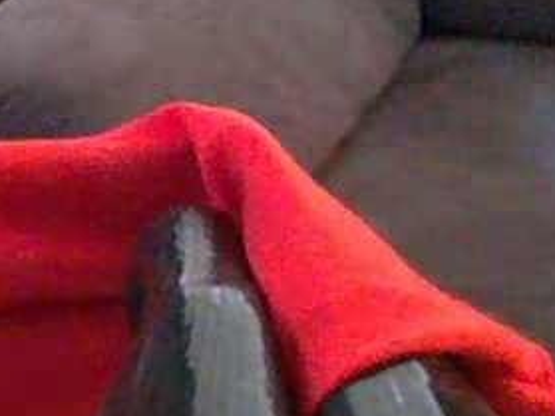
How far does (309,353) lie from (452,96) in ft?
2.225

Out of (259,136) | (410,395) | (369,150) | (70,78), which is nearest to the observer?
(410,395)

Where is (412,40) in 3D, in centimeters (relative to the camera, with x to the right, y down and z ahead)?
(12.4, -15.8, 78.7)

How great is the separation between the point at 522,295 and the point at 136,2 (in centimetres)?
31.5

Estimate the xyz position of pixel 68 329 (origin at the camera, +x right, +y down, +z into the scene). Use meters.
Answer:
(-0.027, 0.016, 0.101)

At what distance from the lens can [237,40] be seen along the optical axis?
56.1 centimetres

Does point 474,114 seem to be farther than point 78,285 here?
Yes

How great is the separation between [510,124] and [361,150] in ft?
0.429

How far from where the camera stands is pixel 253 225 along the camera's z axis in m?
0.084

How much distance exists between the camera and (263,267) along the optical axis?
3.03 inches

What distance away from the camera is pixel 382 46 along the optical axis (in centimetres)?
70.3

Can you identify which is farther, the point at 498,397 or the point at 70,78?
the point at 70,78

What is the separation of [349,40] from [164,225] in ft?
1.943

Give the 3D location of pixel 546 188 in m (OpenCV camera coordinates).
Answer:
(0.186, -0.014, 0.600)

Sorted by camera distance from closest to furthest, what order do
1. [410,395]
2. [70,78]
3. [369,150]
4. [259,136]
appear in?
[410,395]
[259,136]
[70,78]
[369,150]

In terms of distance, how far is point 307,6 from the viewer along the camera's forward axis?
0.641 metres

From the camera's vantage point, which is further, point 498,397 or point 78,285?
point 78,285

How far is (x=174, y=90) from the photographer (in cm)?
49.5

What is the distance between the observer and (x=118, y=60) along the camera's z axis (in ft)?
1.618

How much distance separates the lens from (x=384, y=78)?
2.289 ft

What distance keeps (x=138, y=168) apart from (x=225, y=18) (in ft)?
1.606

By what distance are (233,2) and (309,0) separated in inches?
3.22

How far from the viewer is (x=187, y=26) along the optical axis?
0.545 metres
